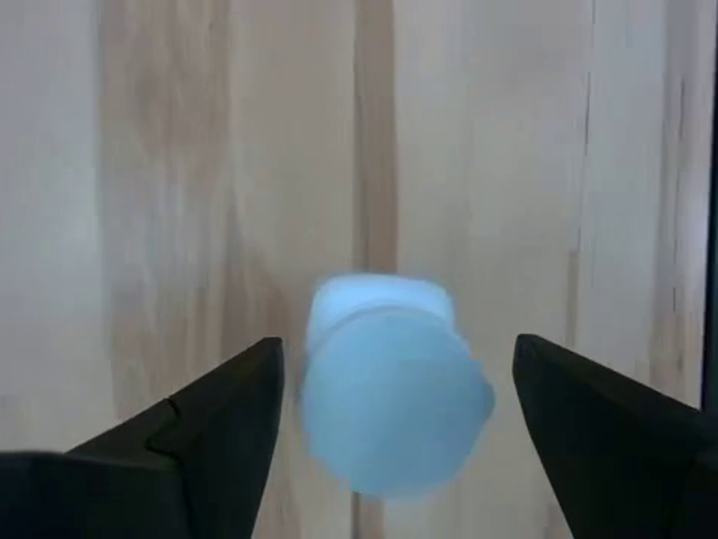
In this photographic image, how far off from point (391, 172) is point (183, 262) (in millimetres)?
84

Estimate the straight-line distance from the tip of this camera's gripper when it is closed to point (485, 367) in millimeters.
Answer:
94

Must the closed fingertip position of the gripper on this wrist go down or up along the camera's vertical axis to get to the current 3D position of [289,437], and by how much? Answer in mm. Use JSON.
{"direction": "down", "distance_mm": 44}

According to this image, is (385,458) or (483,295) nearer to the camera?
(385,458)

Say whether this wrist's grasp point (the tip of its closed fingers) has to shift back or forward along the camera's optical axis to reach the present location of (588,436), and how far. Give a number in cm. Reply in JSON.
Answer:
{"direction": "back", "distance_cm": 3.1}

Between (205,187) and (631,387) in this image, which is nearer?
(631,387)

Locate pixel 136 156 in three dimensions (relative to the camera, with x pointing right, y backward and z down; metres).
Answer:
(-0.080, -0.173, -0.041)

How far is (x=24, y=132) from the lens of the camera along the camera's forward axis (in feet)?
0.553

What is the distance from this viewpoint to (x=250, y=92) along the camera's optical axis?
0.177 metres

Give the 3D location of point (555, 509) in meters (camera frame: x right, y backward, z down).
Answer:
(0.081, -0.199, 0.099)

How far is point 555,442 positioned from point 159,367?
141mm

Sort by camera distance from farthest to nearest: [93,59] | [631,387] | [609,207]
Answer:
[609,207] > [93,59] > [631,387]

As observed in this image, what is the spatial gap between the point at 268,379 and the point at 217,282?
9.6 centimetres

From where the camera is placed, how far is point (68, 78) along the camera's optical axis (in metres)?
0.170

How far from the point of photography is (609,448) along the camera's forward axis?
0.240 ft

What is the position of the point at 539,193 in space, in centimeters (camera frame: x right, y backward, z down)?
(7.1, -19.2, -3.0)

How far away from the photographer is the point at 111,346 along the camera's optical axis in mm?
175

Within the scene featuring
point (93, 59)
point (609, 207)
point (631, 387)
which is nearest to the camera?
point (631, 387)

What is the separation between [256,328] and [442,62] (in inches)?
4.85

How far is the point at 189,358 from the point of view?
0.178 meters

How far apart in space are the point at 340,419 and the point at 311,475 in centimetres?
10.8

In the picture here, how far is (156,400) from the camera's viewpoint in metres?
0.177

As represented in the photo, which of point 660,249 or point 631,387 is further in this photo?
point 660,249

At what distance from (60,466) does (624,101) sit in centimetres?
22.0

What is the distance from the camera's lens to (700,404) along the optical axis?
205mm

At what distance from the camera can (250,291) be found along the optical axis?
0.590ft

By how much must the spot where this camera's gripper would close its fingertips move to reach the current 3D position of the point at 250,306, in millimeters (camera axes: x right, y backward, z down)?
(-50, -71, -7)
